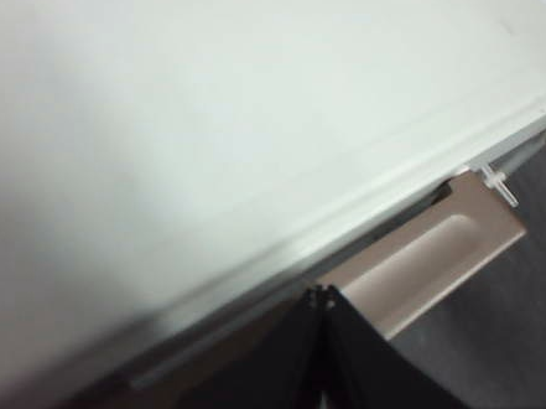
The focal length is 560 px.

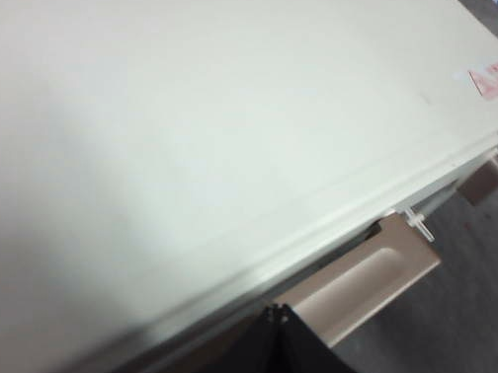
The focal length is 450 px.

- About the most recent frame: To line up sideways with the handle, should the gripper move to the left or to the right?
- right
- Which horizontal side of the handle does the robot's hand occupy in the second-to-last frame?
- left
